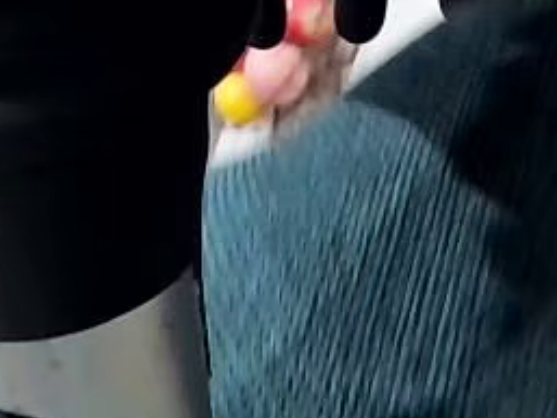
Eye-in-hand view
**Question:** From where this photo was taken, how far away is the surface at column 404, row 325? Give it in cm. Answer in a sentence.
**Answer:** I'd estimate 11.1 cm.

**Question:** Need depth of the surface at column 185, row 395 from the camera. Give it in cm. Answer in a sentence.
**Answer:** The surface at column 185, row 395 sits about 7.7 cm away.

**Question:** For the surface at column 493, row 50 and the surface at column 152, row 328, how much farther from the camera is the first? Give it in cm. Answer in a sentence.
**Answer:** I'd say 7.1 cm.

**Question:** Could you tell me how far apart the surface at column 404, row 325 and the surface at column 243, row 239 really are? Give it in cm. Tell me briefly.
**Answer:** 3.5 cm

